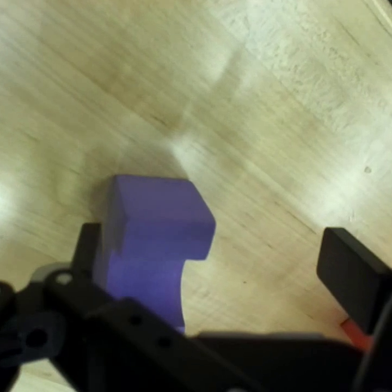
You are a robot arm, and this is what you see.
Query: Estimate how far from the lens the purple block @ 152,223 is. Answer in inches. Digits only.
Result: 5.8
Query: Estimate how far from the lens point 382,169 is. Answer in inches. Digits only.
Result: 8.7
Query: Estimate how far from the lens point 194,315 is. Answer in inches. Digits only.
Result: 9.3
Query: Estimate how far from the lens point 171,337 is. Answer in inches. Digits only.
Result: 3.3
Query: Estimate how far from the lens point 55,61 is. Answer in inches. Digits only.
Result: 5.9
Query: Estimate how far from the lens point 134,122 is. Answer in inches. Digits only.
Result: 6.7
